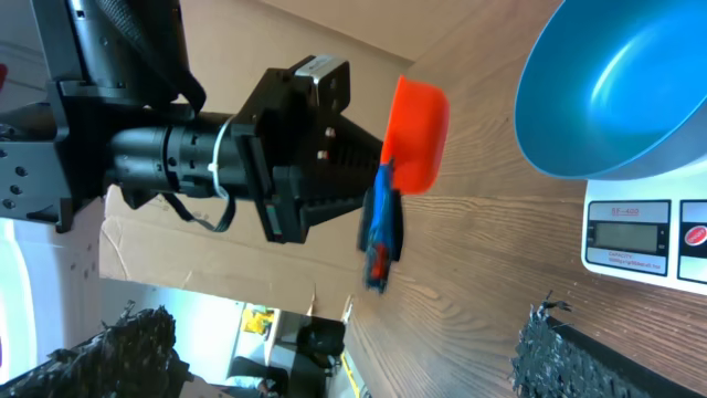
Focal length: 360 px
Operator: tcp to the white scale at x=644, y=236 along the approach axis, how far
Tell me briefly.
Robot: The white scale is 16.7cm ahead.
Operator: I'm trying to aim at the orange scoop at x=415, y=134 — tell me the sideways and up/down shift. Tell me briefly.
Robot: Approximately 3.1cm to the right and 2.7cm up.
Operator: Tool tip moves 7cm along its heading. Still short of the orange scoop at x=415, y=134 afterwards?
Robot: Yes.
